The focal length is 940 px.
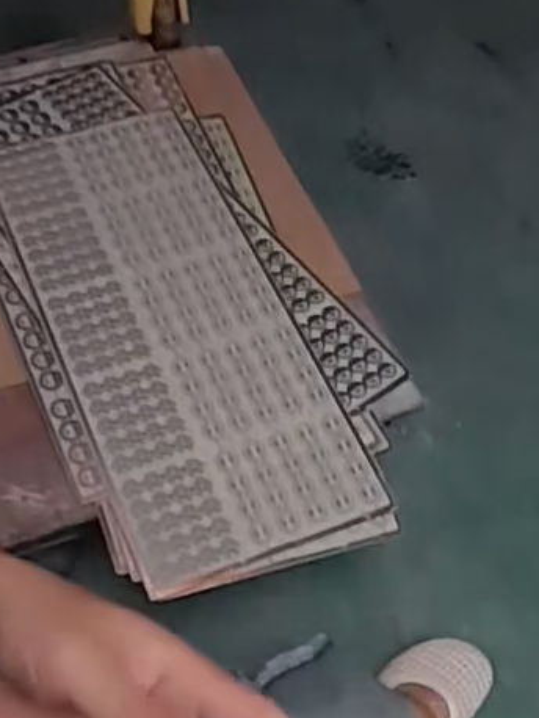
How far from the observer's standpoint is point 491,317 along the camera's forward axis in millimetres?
1285

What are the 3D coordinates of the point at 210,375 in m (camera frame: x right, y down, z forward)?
(-0.061, 0.017, 0.967)

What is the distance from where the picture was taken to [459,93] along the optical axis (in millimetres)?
1592

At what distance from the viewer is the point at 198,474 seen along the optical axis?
90.1 cm

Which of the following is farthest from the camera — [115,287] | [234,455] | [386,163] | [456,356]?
[386,163]

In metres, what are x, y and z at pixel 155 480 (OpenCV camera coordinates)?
(-0.109, 0.117, 0.893)

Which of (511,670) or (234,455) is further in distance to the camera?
(511,670)

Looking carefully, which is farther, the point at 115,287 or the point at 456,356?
the point at 456,356

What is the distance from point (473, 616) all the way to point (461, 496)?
0.153 metres

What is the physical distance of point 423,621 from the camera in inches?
40.83

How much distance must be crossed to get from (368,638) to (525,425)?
366mm

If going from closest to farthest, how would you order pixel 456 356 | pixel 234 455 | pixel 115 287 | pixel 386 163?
pixel 234 455
pixel 115 287
pixel 456 356
pixel 386 163

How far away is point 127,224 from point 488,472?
529 millimetres

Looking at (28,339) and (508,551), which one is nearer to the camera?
(28,339)

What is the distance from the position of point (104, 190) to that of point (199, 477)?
1.212ft

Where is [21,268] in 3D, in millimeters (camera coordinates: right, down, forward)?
(-267, -96, 1009)

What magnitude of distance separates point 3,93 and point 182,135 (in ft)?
0.723

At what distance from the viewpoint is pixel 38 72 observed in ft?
3.837

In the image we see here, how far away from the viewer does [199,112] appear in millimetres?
1193

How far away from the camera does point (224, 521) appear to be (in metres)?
0.880

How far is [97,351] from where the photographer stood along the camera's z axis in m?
0.965

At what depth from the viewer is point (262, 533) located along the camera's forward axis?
2.883ft

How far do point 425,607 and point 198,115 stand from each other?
0.654 m
